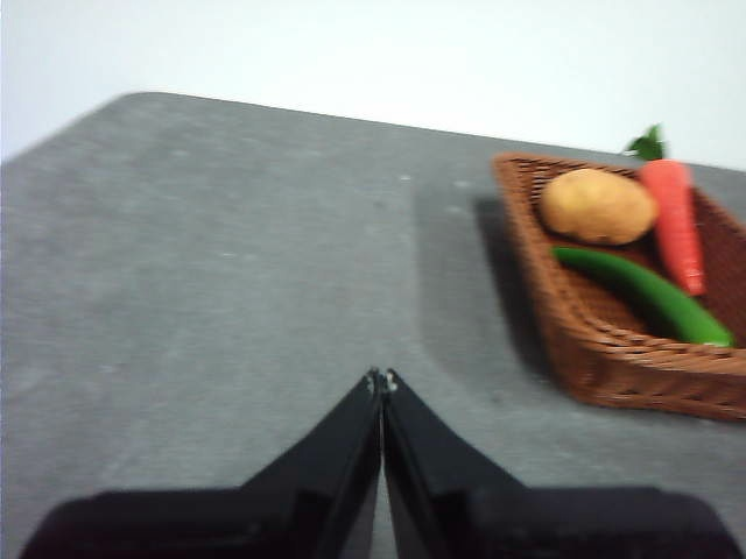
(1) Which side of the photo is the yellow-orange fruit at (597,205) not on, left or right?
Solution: left
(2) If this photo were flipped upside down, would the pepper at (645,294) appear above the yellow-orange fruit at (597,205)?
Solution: yes
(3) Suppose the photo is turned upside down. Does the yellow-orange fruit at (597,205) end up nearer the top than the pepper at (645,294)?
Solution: no
